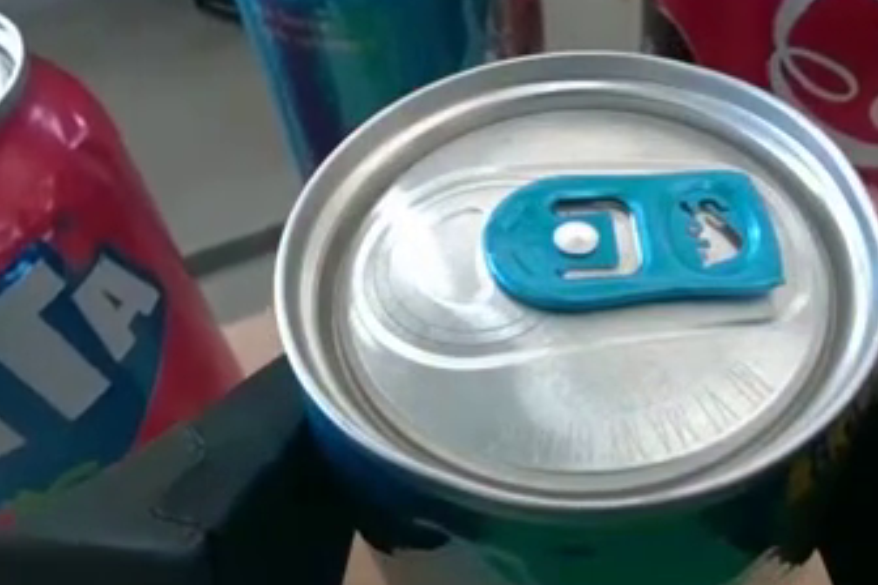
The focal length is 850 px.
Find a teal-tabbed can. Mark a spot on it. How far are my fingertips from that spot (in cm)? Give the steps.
Where the fingertips would meet: pixel (597, 368), depth ≈ 10.9 cm
Teal-tabbed can: pixel (581, 317), depth ≈ 7.5 cm
Forward = object depth − fingertip depth = 7.5 − 10.9 = -3.4 cm
Right of the fingertips ≈ -0.5 cm
Down from the fingertips ≈ -1.0 cm
Total distance = √(forward² + right² + down²) = √((-3.4)² + (-0.5)² + (-1.0)²) = 3.6 cm
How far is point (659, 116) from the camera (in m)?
0.09
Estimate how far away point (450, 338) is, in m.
0.07
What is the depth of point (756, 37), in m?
0.16
